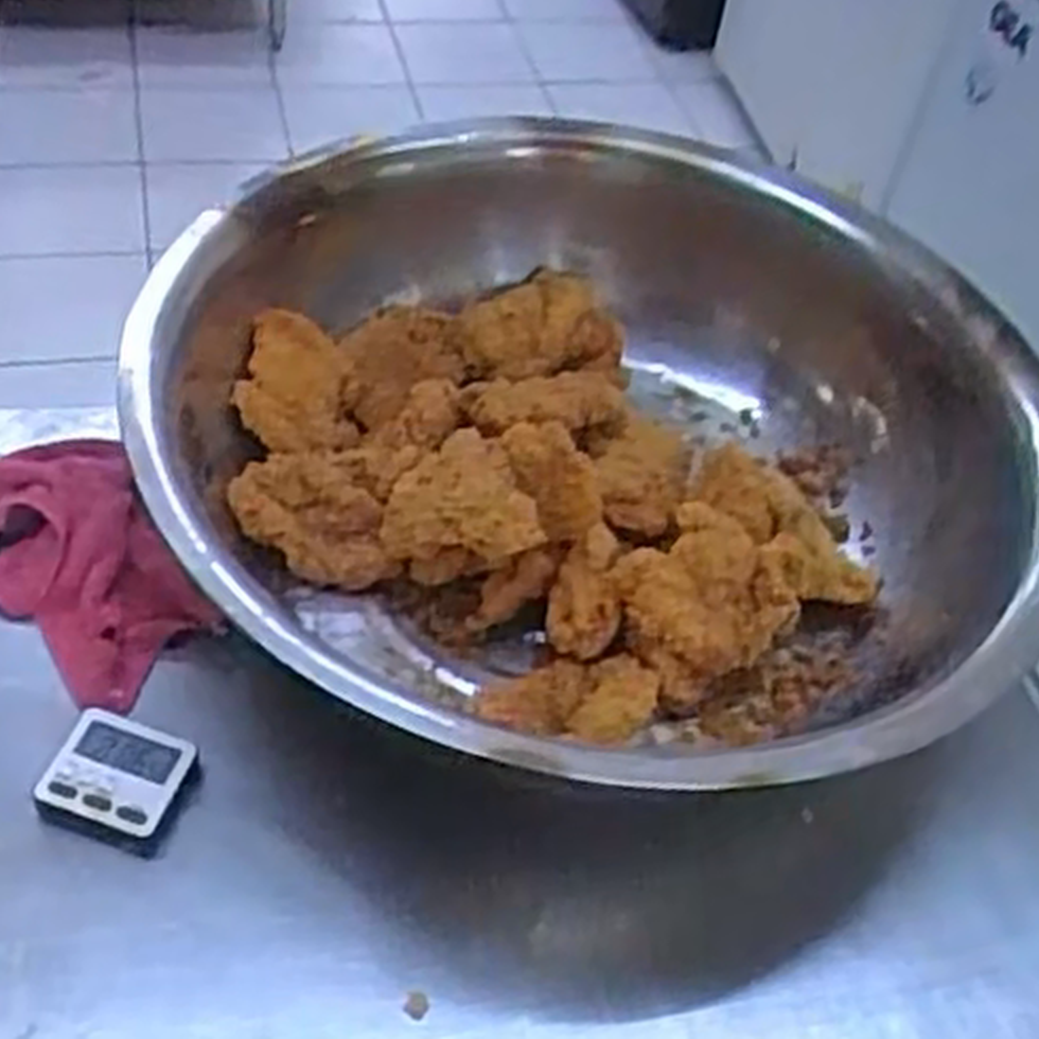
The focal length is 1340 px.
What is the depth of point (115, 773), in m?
0.726
